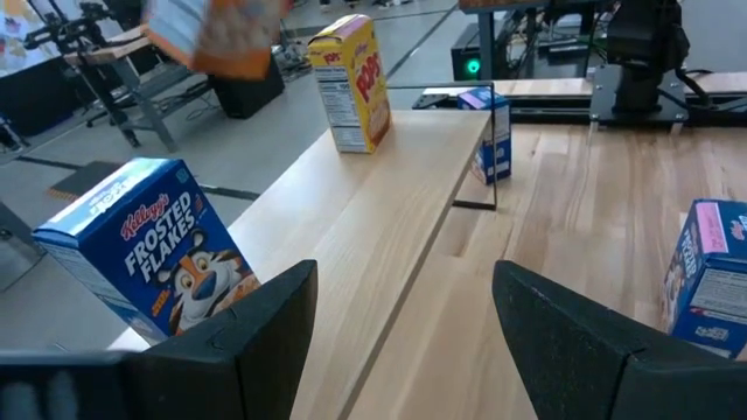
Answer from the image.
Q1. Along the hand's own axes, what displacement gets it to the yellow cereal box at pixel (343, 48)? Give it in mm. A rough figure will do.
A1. Left by 41 millimeters, up by 80 millimeters, forward by 279 millimeters

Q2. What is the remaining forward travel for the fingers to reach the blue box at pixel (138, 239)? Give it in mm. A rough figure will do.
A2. 86 millimeters

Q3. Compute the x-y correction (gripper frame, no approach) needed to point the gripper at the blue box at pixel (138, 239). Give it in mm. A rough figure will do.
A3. Left by 137 millimeters, down by 26 millimeters

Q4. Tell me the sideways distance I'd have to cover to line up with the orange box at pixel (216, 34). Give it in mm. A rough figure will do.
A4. Left by 110 millimeters

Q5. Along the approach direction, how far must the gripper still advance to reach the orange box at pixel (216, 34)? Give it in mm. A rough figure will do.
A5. 160 millimeters

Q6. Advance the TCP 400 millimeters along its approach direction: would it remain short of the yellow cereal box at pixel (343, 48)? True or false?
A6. False

